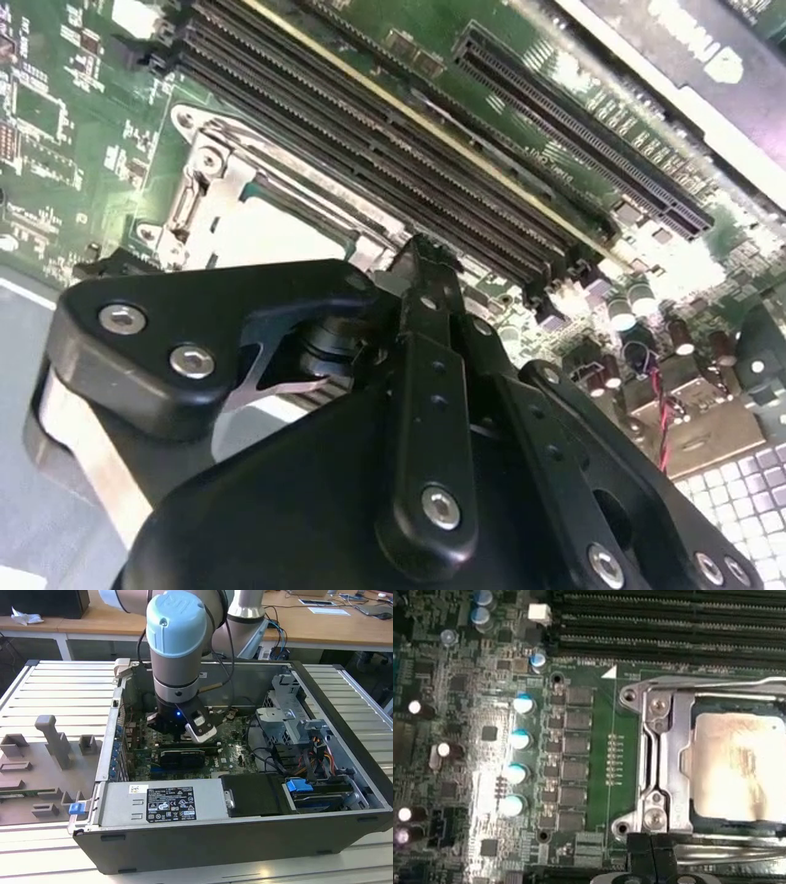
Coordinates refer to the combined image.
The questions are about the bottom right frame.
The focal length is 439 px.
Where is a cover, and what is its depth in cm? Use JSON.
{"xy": [660, 748], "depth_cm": 18.2}
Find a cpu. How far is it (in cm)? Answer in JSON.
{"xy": [740, 767], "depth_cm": 17.9}
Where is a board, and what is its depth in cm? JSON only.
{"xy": [603, 781], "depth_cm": 18.2}
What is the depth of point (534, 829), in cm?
17.7
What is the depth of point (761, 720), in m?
0.183
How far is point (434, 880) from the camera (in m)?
0.171
